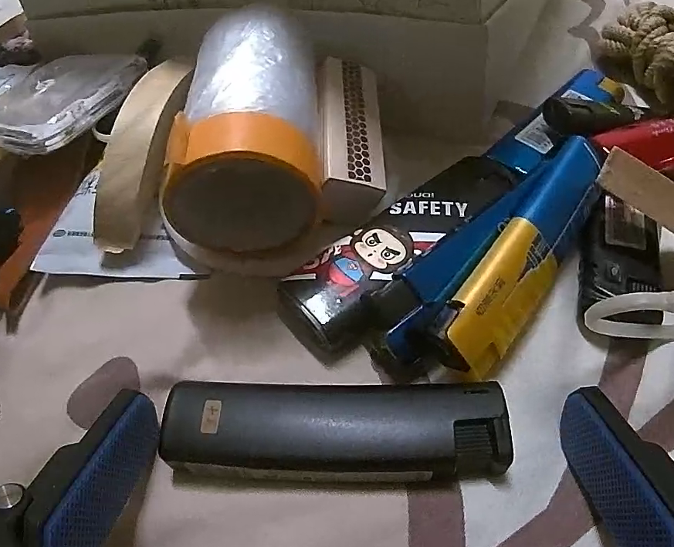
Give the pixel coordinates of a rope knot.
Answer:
[659,50]

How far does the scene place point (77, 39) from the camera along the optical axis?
225 mm

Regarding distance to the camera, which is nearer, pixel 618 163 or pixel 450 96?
pixel 618 163

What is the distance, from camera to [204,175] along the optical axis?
4.28 inches

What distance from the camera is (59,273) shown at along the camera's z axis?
0.142 meters

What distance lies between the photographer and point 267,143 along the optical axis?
108 mm

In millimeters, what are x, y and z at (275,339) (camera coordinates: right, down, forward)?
(-16, 17, 123)

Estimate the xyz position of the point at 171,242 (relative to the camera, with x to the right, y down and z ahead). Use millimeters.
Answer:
(-53, -10, 148)

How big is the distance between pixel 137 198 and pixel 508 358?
116 mm

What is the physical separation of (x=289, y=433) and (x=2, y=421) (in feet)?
0.318

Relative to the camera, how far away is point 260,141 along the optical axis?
10.8 centimetres

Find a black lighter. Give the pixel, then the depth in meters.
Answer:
(335,432), 0.096 meters

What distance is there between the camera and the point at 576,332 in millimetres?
111

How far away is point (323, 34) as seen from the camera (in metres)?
0.153

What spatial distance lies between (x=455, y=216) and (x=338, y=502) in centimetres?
8.3

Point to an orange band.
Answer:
(242, 135)

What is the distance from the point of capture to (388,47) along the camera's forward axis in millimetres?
147

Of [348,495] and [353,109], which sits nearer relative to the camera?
[348,495]

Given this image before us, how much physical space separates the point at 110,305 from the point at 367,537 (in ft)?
0.331

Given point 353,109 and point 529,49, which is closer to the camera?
point 353,109
